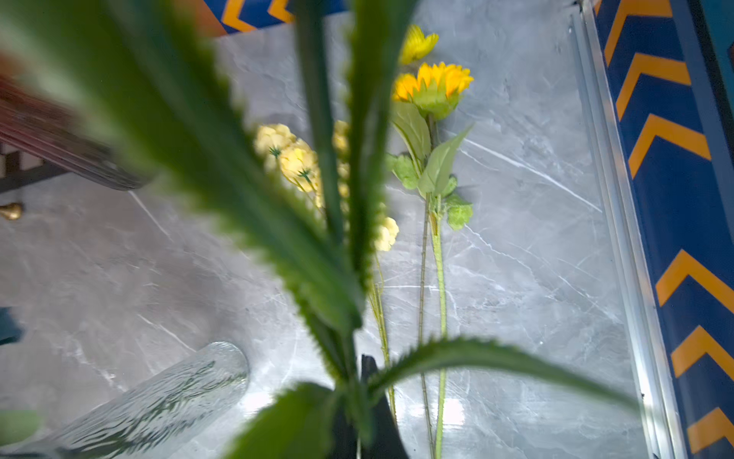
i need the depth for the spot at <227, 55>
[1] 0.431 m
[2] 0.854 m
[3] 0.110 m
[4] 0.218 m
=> [1]
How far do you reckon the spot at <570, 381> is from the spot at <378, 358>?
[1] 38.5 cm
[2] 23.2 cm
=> [2]
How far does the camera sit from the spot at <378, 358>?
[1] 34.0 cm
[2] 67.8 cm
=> [1]
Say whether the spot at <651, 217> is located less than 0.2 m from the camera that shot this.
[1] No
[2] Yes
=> [1]
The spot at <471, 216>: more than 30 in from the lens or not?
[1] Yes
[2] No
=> [2]
